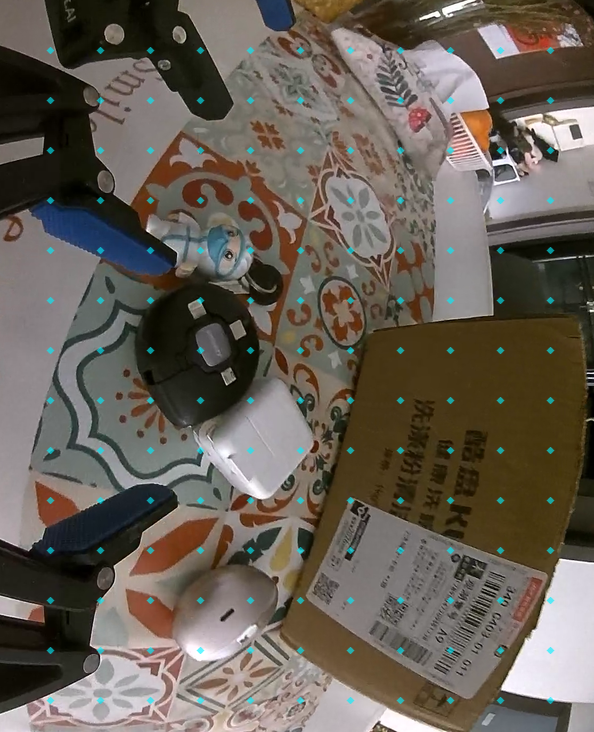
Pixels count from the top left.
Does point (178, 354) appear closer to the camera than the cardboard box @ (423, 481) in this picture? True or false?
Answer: true
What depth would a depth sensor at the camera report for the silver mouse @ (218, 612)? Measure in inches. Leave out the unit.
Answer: 4.6
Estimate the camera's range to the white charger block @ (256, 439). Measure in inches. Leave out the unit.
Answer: 5.3
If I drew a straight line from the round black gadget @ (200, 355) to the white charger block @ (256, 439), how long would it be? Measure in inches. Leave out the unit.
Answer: 1.7
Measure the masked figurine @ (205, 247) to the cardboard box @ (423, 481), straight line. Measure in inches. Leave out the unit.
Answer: 6.1
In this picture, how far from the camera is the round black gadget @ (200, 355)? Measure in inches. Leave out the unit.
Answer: 4.7
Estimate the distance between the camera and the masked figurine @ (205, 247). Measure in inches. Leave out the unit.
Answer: 5.1
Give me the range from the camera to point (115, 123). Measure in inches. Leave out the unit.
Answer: 4.5
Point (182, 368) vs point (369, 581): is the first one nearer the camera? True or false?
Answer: true
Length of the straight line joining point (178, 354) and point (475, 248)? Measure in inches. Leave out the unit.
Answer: 23.1
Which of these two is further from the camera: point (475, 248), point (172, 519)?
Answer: point (475, 248)
